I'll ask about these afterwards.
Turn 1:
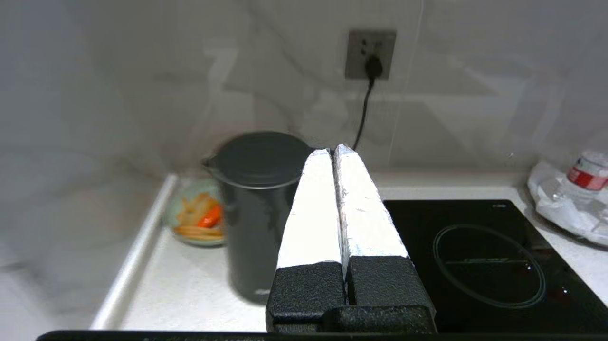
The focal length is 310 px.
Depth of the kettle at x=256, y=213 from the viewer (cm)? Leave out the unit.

38.1

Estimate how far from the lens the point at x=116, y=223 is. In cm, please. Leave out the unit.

45.8

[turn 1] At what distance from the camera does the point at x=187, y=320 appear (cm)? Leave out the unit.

45.9

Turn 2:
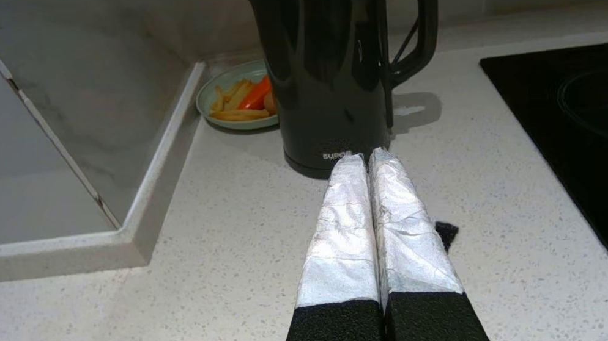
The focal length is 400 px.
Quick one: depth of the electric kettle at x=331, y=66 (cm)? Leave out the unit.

39.6

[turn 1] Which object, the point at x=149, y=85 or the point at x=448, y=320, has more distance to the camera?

point at x=149, y=85

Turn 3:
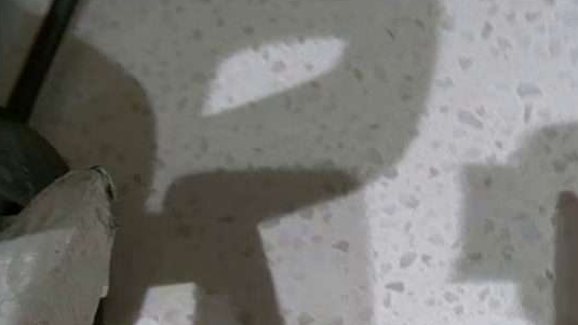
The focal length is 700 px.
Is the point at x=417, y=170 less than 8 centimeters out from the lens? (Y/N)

N

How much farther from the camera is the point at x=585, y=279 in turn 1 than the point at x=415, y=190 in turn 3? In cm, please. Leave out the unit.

38.9

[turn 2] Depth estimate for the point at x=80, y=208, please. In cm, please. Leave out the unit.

39.3

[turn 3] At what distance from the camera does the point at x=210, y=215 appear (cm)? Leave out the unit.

17.2

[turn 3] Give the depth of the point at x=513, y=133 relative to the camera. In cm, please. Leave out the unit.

16.1

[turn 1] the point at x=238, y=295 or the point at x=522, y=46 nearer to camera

point at x=238, y=295

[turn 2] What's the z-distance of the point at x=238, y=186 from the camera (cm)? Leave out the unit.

50.5

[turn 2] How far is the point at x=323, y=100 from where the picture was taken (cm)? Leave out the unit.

42.0

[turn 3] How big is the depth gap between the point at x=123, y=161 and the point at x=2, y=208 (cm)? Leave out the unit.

5.7

